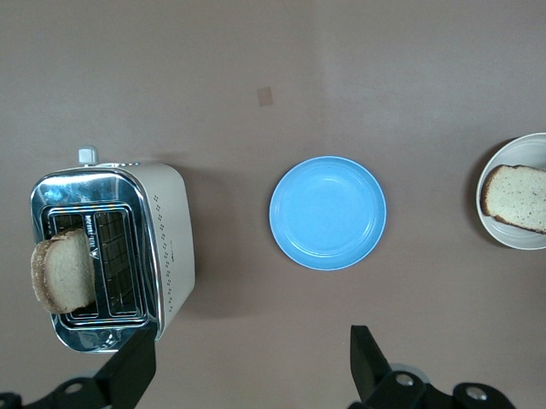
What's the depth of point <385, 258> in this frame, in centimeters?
around 59.9 centimeters
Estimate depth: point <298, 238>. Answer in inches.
around 23.1 inches
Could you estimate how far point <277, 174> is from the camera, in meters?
around 0.578 meters
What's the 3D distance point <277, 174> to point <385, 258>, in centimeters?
around 24.8 centimeters
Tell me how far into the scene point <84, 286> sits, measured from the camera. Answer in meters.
around 0.425 meters
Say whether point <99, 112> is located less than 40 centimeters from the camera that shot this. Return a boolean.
false
